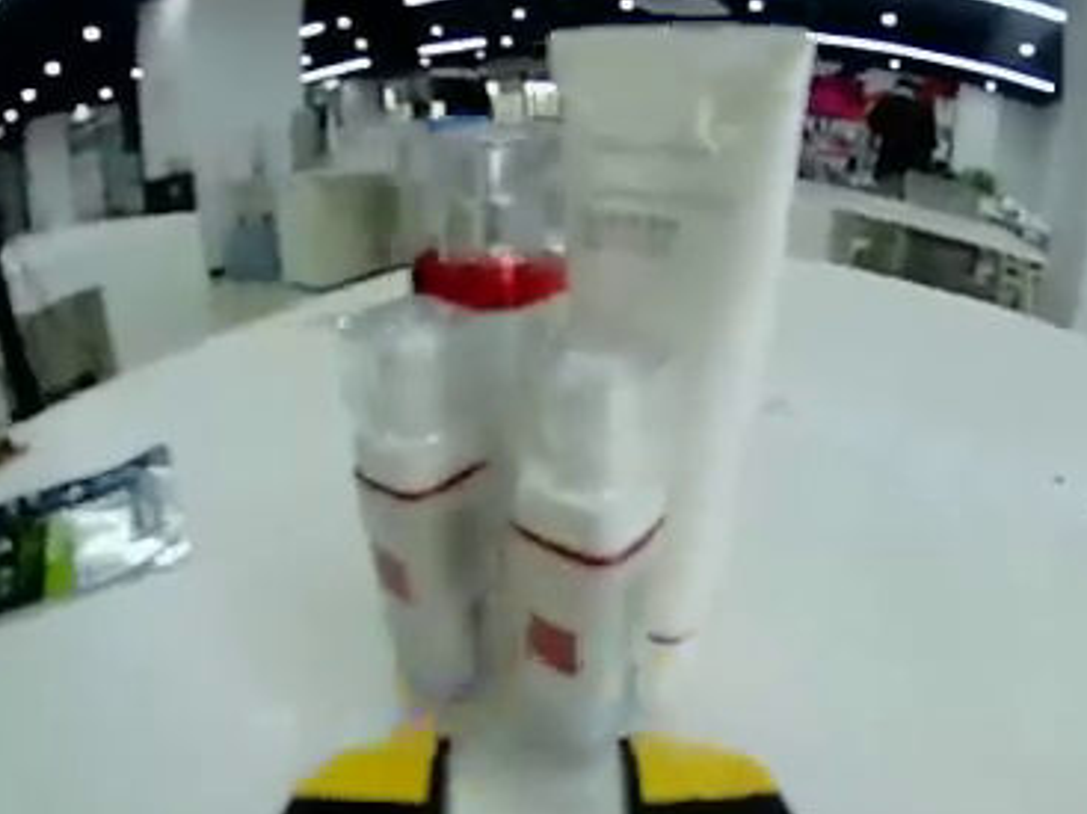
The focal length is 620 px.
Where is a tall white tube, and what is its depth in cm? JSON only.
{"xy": [682, 137], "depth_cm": 10.9}
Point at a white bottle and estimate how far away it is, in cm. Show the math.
Pixel: (587, 498)
Opposite edges: (509, 540), (653, 560)
Span in pixels = √((653 - 509)² + (560 - 540)²) = 145 px
True span ≈ 3.2 cm
Depth = focal length × true span / span in pixels = 620 × 3.2 / 145 = 13.7 cm
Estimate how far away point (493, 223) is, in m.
0.149
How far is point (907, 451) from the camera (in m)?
0.327
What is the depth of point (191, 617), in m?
0.216
